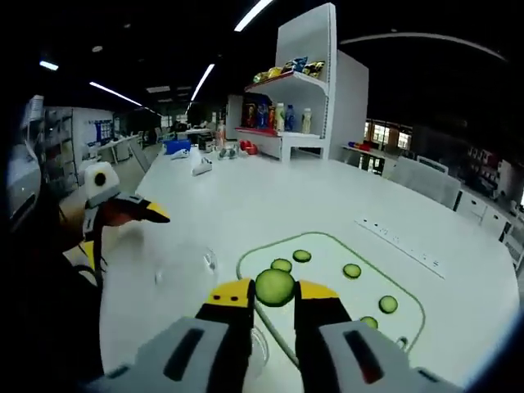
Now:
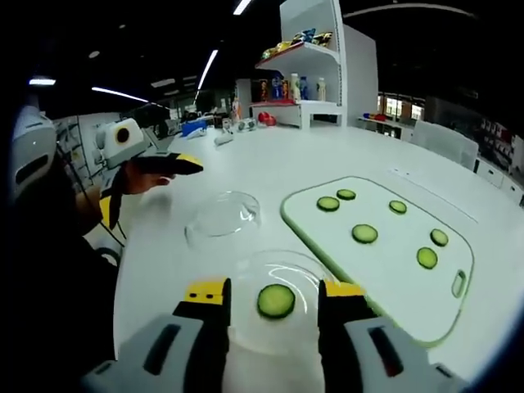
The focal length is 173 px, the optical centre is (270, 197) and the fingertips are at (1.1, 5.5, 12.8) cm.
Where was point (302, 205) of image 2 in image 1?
[256, 267]
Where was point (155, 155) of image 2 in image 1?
[129, 199]
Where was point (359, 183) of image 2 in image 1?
[318, 242]
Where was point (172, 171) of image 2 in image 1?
[143, 217]
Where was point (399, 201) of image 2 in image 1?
[354, 264]
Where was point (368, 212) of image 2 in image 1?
[320, 277]
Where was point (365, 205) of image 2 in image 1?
[318, 268]
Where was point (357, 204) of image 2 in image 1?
[310, 267]
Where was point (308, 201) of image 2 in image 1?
[263, 262]
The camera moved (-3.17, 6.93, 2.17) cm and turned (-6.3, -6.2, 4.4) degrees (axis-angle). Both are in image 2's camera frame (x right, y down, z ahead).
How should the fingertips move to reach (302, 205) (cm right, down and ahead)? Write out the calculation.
Same point in image 1: (256, 267)
Lens distortion: too large to triangulate
Depth ≈ 24.8 cm
Right of the camera = (x - centre x) × depth / focal length = (302 - 270) × 24.8 / 173 = 4.6 cm
Down from the camera = (y - centre y) × depth / focal length = (205 - 197) × 24.8 / 173 = 1.1 cm
From the fingertips = (right, down, depth) - fingertips = (4.6, 1.1, 24.8) - (1.1, 5.5, 12.8) = (3.5, -4.4, 12.0) cm
Would closing now pinch that exact spot? no
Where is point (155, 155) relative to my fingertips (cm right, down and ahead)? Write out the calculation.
Same point in image 1: (129, 199)
Lens distortion: too large to triangulate
Depth ≈ 22.9 cm
Right of the camera ≈ -18.6 cm
Down from the camera ≈ -6.9 cm
From the fingertips = (right, down, depth) - fingertips = (-18.6, -6.9, 22.9) - (1.1, 5.5, 12.8) = (-19.7, -12.4, 10.1) cm
Would closing now pinch that exact spot? no
